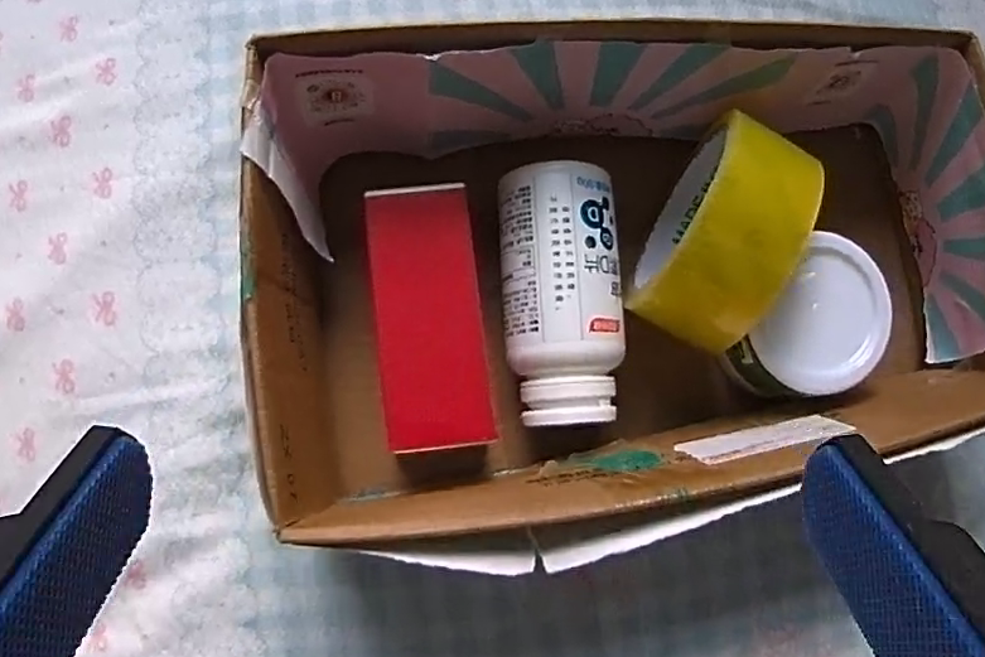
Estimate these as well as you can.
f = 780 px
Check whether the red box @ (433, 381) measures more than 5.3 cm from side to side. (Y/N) N
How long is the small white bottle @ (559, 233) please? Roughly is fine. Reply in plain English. Roughly 10 cm at its longest.
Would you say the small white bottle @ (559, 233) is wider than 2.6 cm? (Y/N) Y
